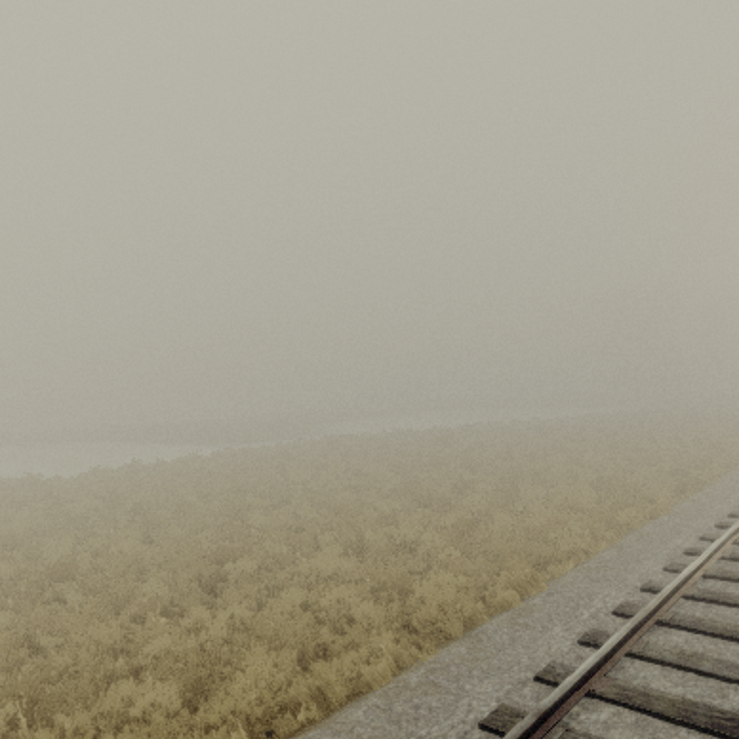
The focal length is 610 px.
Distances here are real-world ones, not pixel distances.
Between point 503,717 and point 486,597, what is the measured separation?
4.44 metres

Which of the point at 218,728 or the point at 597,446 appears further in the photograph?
the point at 597,446

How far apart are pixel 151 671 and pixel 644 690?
5693mm

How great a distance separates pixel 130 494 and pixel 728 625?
18941 mm

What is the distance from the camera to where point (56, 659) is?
8.11 m

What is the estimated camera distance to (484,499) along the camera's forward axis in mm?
16308

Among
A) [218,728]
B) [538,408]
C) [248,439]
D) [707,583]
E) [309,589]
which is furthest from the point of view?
[538,408]

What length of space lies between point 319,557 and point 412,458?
15238 millimetres

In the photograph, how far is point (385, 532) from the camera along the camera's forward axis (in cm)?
1365

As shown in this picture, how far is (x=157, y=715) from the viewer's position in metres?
5.92

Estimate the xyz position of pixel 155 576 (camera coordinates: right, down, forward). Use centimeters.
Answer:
(-427, 419, 1175)

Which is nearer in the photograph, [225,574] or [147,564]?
[225,574]

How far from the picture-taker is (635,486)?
18.1m

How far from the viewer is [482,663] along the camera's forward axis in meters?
6.71

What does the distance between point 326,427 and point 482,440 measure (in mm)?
24386

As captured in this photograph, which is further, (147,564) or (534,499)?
(534,499)

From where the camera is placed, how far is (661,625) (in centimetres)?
716

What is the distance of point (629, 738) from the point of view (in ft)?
16.1

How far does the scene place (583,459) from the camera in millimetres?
23432

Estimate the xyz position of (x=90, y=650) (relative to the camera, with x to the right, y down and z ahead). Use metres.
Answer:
(-3.60, 3.66, 7.48)

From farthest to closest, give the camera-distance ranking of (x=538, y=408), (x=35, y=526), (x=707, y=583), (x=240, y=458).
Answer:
1. (x=538, y=408)
2. (x=240, y=458)
3. (x=35, y=526)
4. (x=707, y=583)
